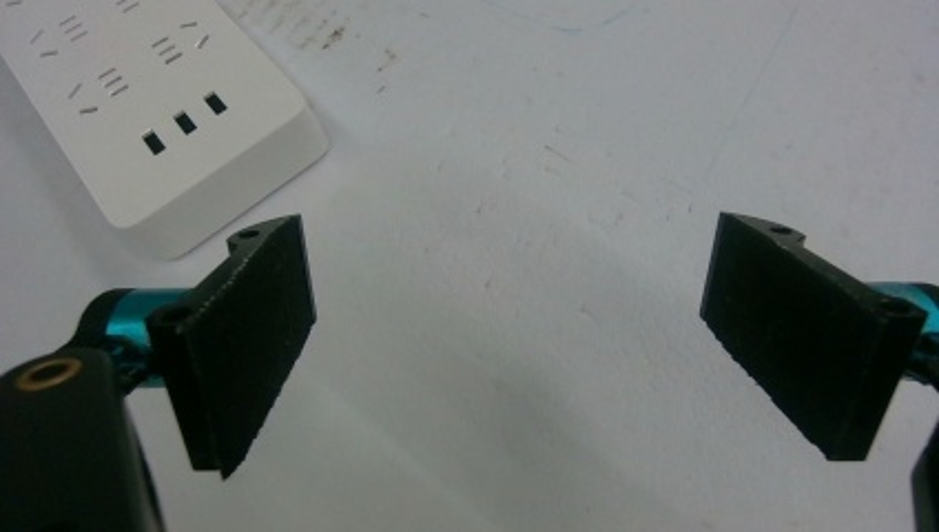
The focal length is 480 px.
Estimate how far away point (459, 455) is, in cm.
16.6
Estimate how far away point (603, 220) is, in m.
0.198
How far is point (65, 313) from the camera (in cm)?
19.3
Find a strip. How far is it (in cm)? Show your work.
Pixel: (145, 109)
Edges: (63, 147), (240, 29)
Apparent span = √((240 - 63)² + (147 - 29)²) = 213 px
True span ≈ 8.5 cm
Depth = focal length · true span / apparent span = 480 · 8.5 / 213 = 19.2 cm
